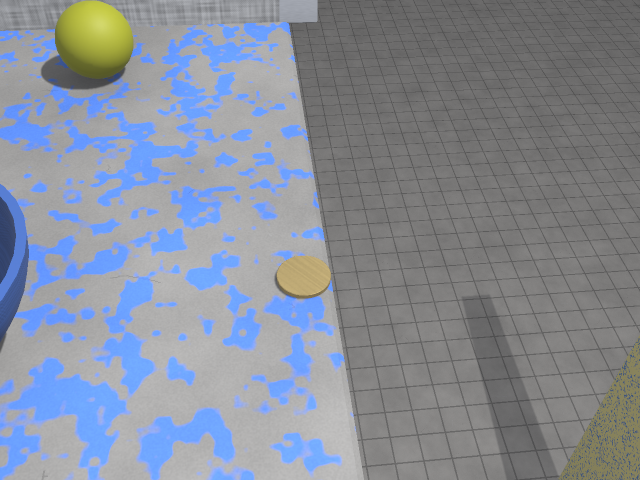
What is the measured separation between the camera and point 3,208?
21.3 centimetres

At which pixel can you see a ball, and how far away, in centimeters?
(94,39), 30.6 centimeters

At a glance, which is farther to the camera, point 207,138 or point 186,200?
point 207,138

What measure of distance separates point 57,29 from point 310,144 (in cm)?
137.1

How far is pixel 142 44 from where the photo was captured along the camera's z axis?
14.01 inches

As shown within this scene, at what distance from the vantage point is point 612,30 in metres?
2.129

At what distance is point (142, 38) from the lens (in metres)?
0.360

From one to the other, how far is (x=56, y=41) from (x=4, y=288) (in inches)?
6.62

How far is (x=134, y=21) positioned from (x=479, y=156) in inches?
45.65

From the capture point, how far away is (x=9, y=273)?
189 millimetres

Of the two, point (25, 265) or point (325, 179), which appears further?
point (325, 179)

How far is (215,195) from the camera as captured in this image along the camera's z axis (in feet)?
0.891

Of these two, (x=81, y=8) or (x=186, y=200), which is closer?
(x=186, y=200)

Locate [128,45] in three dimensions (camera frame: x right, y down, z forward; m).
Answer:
(-0.089, -0.091, 0.319)

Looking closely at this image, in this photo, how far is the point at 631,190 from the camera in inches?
61.92

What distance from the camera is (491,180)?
5.208ft

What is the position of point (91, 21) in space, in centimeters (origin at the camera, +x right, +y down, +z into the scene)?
(-10.2, -9.8, 30.5)

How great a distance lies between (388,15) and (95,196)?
6.707ft
